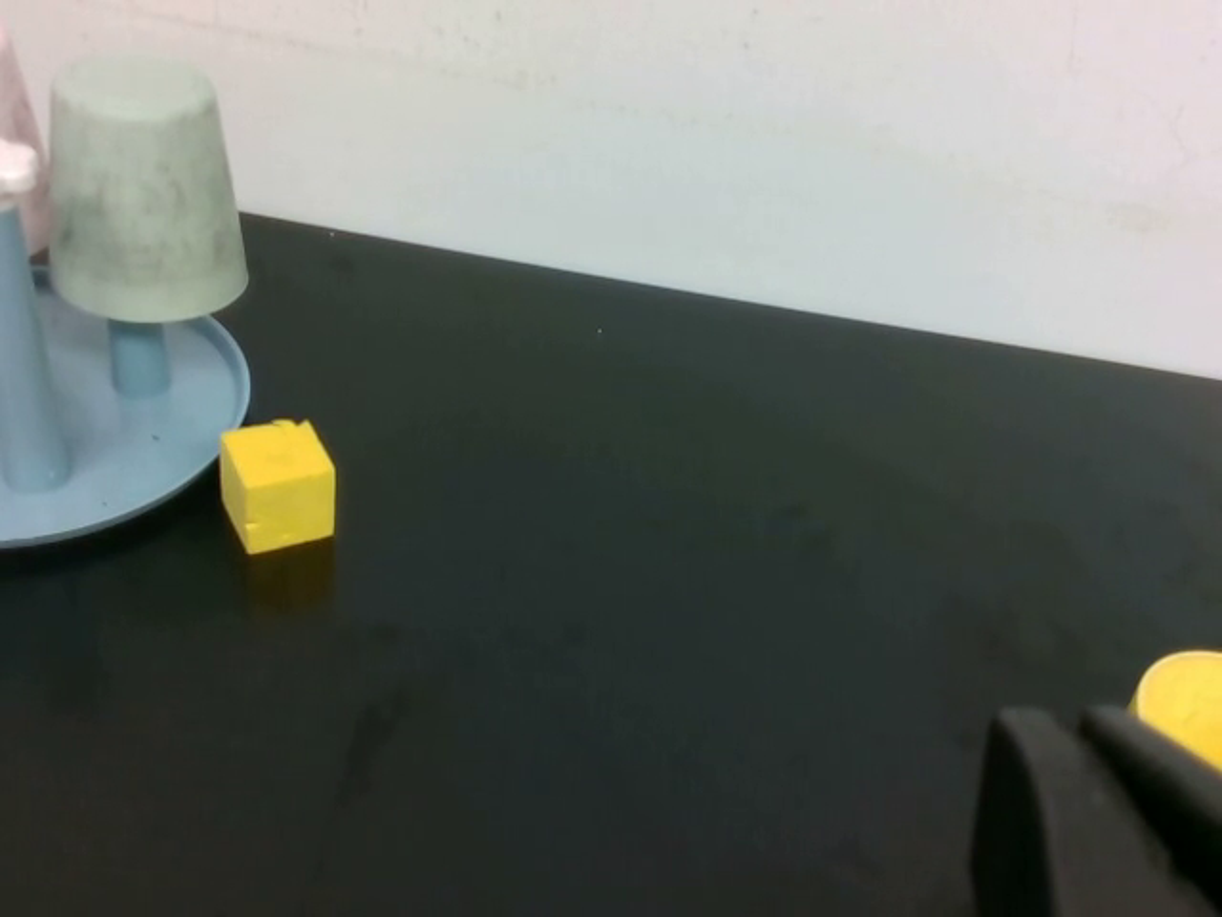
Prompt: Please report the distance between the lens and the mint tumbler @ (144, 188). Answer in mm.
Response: Approximately 350 mm.

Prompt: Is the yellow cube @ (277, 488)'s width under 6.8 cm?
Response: Yes.

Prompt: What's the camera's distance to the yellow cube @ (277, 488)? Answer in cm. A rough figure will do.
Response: The depth is 36 cm.

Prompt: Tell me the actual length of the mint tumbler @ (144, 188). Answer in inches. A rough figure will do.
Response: 3 in, roughly.

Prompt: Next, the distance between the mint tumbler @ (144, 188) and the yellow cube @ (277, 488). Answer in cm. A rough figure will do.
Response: Estimated: 10 cm.

